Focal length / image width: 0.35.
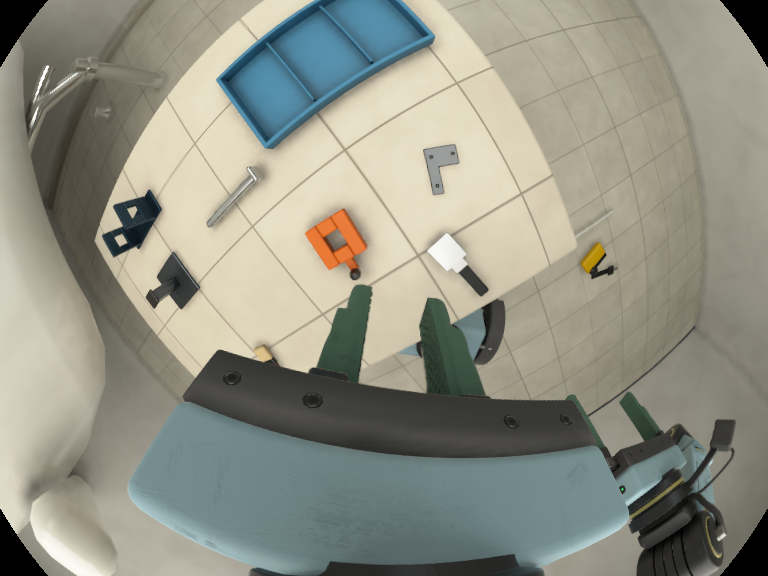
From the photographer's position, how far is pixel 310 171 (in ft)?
1.211

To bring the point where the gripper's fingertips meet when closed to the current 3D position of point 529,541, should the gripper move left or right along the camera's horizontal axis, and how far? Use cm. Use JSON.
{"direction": "right", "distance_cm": 2.0}

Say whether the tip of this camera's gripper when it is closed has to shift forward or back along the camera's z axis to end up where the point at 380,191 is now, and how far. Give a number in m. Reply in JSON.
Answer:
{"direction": "forward", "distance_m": 0.229}

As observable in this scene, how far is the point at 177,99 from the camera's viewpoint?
0.979ft

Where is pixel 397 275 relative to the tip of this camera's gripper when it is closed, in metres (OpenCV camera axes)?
(0.015, -0.031, 0.285)

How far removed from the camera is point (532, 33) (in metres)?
0.726

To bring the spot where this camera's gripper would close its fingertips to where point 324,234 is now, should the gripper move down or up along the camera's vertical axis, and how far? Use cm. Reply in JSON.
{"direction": "up", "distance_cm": 9.2}

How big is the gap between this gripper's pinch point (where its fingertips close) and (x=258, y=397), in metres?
0.107

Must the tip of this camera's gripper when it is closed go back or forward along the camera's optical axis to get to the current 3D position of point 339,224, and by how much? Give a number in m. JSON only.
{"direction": "forward", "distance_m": 0.232}

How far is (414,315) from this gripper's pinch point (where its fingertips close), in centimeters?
32.2

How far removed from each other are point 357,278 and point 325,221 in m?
0.099

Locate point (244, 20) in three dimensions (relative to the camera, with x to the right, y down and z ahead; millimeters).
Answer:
(-238, -457, 243)

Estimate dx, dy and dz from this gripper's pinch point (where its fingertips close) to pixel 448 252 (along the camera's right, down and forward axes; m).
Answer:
(0.093, -0.066, 0.251)

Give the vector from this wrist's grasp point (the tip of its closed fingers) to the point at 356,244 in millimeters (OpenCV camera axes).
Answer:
(-49, -76, 244)

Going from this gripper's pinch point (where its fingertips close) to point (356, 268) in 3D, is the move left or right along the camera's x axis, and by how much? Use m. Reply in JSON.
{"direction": "left", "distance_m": 0.050}

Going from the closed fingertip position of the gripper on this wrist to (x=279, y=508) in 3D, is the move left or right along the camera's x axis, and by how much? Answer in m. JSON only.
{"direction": "left", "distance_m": 0.024}

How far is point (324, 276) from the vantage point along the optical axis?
0.442 meters

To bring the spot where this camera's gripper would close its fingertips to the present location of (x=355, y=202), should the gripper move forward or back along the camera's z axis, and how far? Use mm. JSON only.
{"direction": "forward", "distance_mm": 237}

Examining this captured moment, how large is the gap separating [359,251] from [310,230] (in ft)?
0.269

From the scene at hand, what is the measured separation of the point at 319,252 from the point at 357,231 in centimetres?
6.8
